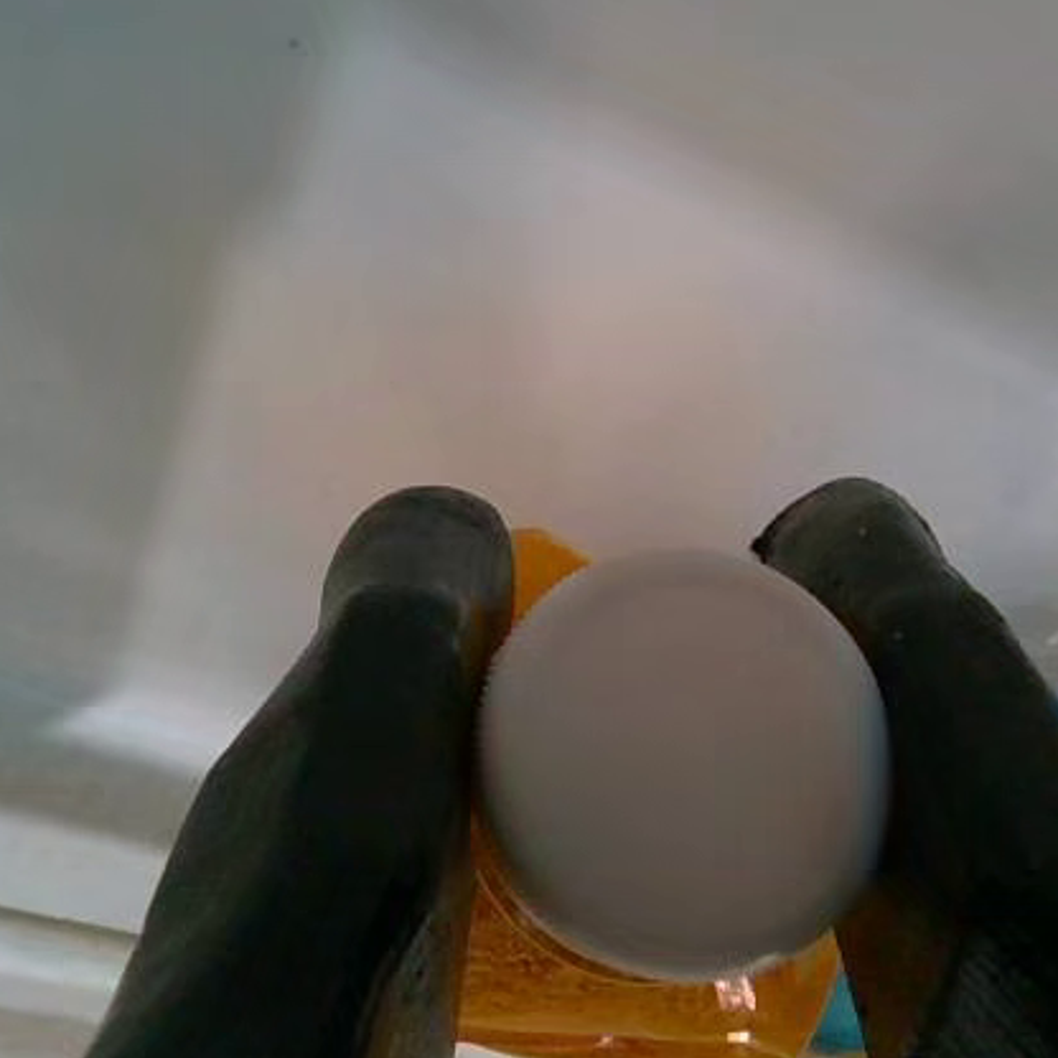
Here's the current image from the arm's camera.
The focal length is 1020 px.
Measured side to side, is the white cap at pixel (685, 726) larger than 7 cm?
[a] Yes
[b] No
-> b
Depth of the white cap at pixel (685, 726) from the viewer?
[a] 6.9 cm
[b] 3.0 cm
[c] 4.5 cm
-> a
